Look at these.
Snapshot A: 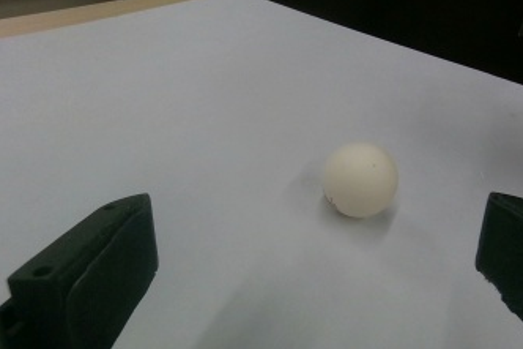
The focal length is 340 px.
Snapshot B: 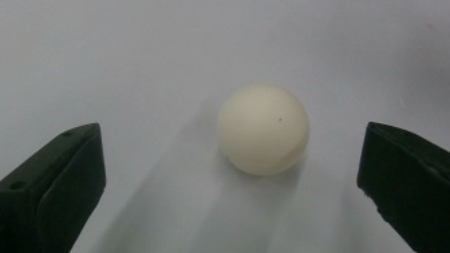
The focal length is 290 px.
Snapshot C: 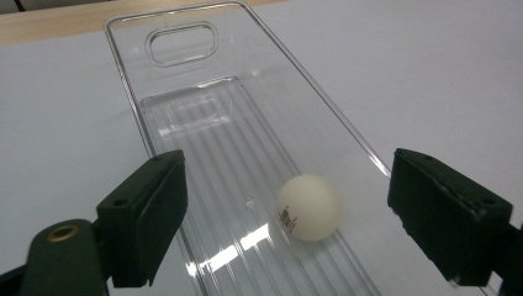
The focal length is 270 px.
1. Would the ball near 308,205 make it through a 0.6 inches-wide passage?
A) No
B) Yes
A
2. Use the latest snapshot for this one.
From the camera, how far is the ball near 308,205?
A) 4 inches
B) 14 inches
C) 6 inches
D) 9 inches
C
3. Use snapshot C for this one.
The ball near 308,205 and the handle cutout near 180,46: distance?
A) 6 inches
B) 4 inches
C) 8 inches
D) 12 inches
C
